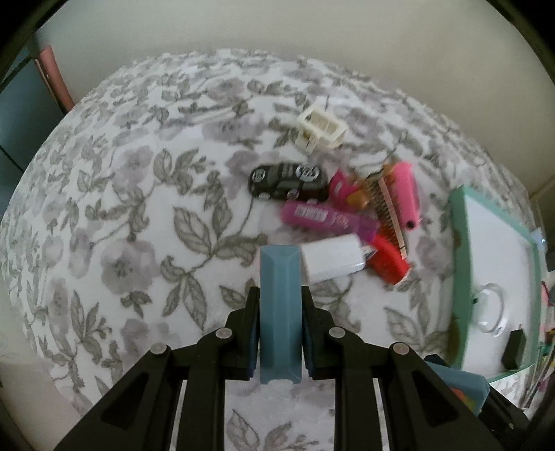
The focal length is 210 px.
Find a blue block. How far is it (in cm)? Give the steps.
Location: (280, 262)
Opposite edges: (259, 314), (301, 314)
Span in the image = 301 − 259 = 42 px
Physical span ≈ 1.9 cm
Depth = focal length × physical span ÷ span in the image = 210 × 1.9 ÷ 42 = 9.5 cm
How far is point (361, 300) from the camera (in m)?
0.165
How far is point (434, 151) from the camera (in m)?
0.229
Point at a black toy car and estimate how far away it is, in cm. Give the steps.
Location: (284, 180)
Opposite edges: (249, 178), (327, 184)
Span in the image = √((327 − 249)² + (184 − 178)²) = 78 px
Physical span ≈ 7.0 cm
Depth = focal length × physical span ÷ span in the image = 210 × 7.0 ÷ 78 = 18.8 cm
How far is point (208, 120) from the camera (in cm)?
23.4
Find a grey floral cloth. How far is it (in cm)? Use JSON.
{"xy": [134, 230], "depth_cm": 17.8}
